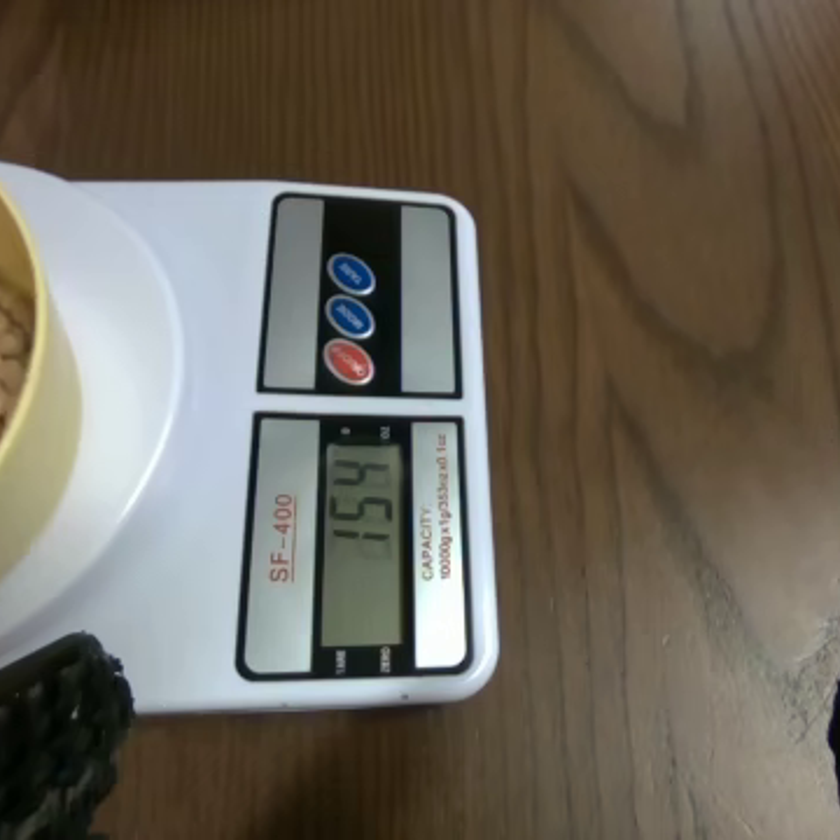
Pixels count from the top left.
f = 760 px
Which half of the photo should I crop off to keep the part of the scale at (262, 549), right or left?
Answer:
right
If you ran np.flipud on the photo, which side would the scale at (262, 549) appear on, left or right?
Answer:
left
